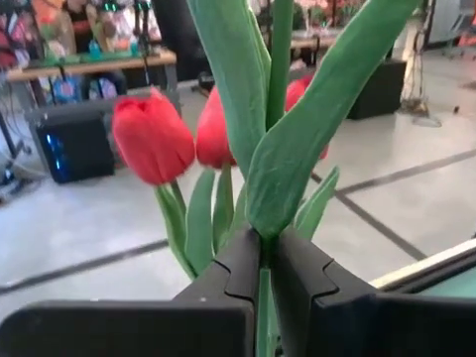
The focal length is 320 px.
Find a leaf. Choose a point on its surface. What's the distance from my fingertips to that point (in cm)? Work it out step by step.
Where the fingertips would meet: pixel (264, 237), depth ≈ 11.0 cm
Leaf: pixel (198, 251), depth ≈ 17.3 cm
Forward = object depth - fingertip depth = 17.3 - 11.0 = 6.3 cm
Right of the fingertips ≈ -3.0 cm
Down from the fingertips ≈ 1.9 cm
Total distance = sqrt(forward^2 + right^2 + down^2) = sqrt(6.3^2 + (-3.0)^2 + 1.9^2) = 7.2 cm
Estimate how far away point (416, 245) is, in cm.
176.1
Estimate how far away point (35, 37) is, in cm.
256.4
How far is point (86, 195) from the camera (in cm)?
241.7
